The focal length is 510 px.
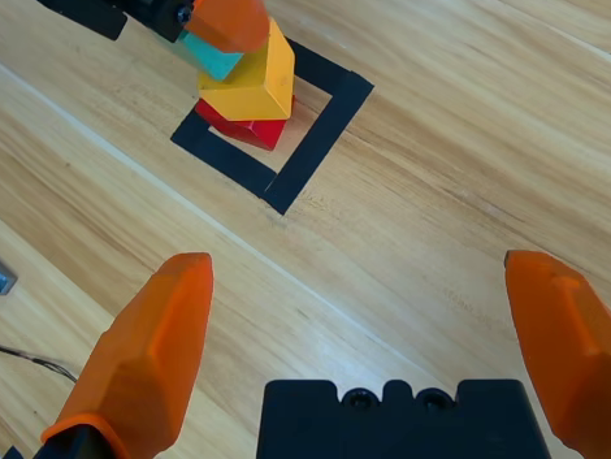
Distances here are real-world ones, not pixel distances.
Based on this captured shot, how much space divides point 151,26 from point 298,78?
0.181 m

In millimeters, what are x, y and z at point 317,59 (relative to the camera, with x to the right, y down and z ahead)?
(9, -114, 343)

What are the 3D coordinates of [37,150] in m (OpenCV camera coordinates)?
(-0.197, -0.058, 0.388)

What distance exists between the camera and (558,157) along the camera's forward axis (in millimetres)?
289

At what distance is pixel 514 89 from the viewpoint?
304 mm

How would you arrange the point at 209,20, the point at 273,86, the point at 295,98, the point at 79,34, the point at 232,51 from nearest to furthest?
the point at 209,20 < the point at 232,51 < the point at 273,86 < the point at 295,98 < the point at 79,34

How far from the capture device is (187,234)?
1.122 ft

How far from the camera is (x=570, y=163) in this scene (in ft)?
0.940

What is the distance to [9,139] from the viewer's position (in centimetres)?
39.7

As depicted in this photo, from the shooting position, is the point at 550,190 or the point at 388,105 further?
the point at 388,105

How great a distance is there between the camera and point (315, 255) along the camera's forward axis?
31.6 cm

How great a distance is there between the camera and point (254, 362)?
31.3 centimetres

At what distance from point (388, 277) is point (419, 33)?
0.159 metres

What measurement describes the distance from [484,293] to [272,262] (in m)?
0.130

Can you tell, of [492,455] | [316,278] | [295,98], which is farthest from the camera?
[295,98]

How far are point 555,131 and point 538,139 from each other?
11 mm

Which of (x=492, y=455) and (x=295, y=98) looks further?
(x=295, y=98)

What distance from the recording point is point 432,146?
310 millimetres

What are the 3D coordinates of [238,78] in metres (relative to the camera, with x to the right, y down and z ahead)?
(-0.034, -0.077, 0.264)

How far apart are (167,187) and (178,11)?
0.193m

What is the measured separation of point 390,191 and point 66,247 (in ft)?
0.747

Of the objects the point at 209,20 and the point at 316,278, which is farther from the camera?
the point at 316,278

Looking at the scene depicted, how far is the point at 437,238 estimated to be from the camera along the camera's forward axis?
29.8 cm
